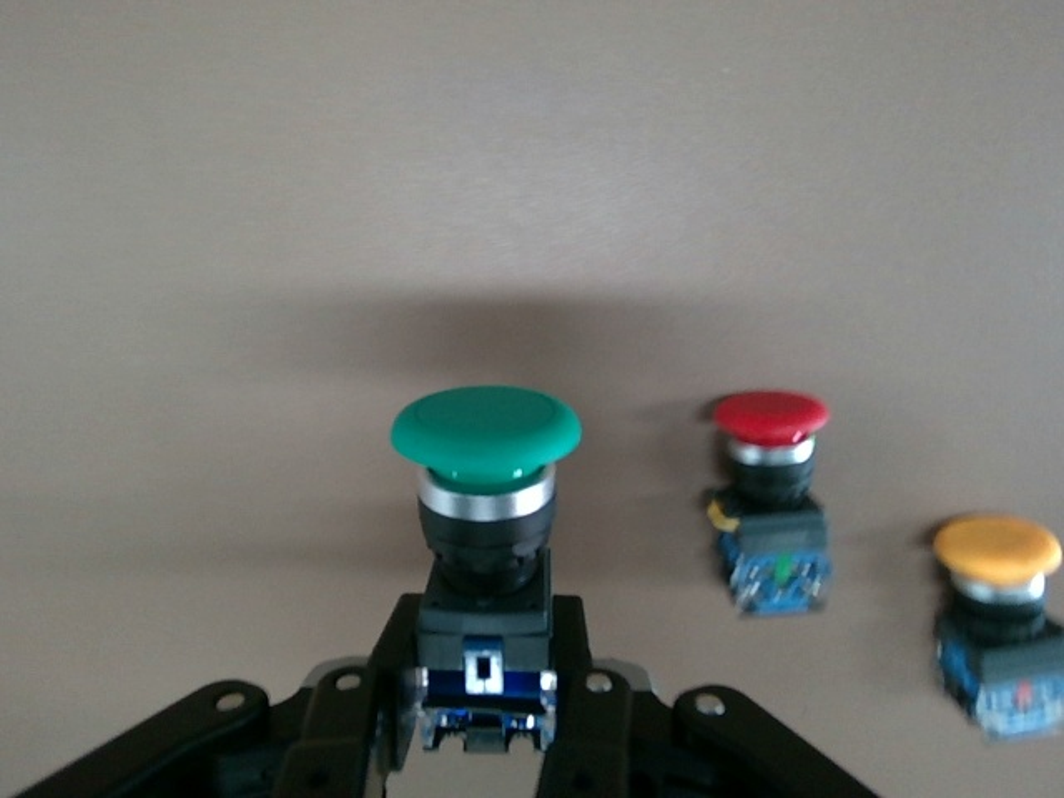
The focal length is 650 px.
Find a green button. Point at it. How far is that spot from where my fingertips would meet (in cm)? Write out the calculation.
Where the fingertips would meet: pixel (493, 635), depth ≈ 16.4 cm
Green button: pixel (486, 439), depth ≈ 13.0 cm
Ahead = object depth − fingertip depth = 13.0 − 16.4 = -3.4 cm
Right of the fingertips ≈ 0.1 cm
Down from the fingertips ≈ -5.2 cm
Straight-line distance = √(ahead² + right² + down²) = √((-3.4)² + 0.1² + (-5.2)²) = 6.2 cm
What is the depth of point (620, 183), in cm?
22.8
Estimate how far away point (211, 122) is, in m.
0.223
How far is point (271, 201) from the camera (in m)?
0.229
